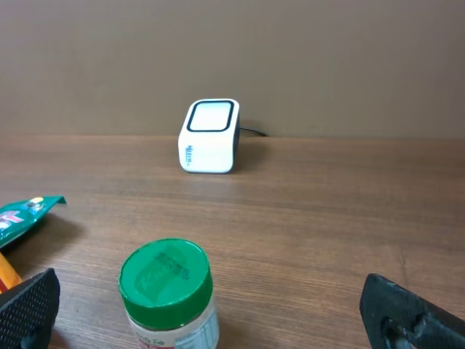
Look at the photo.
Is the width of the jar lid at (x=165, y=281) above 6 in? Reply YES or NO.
NO.
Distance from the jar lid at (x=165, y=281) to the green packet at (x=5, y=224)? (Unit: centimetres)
Approx. 26.2 cm.
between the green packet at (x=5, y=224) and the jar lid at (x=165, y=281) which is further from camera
The green packet.
